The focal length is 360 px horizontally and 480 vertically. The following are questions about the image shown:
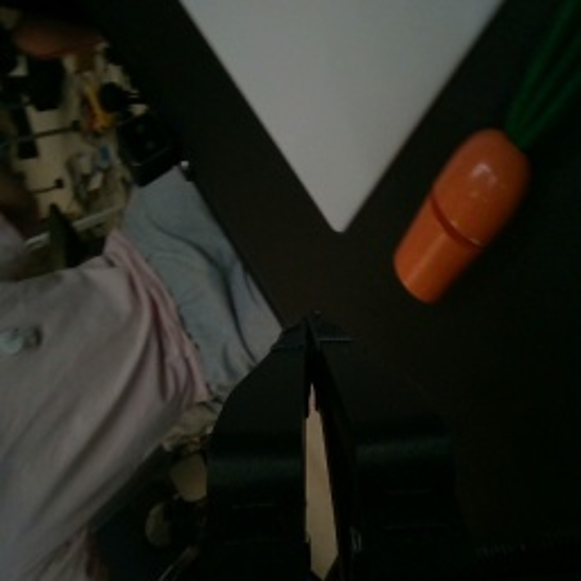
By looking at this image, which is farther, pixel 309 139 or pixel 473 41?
pixel 309 139

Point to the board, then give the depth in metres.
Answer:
(341,91), 0.211 metres

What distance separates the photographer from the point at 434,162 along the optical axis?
7.58 inches

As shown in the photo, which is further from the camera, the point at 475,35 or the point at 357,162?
the point at 357,162

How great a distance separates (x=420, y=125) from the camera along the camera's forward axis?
7.56 inches

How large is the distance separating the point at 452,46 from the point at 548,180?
0.214 ft

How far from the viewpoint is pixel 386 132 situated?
0.670 feet

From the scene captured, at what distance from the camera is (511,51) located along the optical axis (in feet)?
0.516

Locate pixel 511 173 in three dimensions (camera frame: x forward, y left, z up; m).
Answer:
(0.164, -0.102, 0.040)

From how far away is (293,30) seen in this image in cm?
21.6

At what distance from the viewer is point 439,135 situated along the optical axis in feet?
0.615

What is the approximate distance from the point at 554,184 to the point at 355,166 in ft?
0.343

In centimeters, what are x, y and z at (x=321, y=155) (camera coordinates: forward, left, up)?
(23.3, -1.9, 6.5)

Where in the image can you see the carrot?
(461,216)

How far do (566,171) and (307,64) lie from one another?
5.63 inches

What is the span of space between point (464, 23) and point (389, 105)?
1.78 inches

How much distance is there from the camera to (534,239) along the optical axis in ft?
0.571

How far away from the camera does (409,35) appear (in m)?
0.179
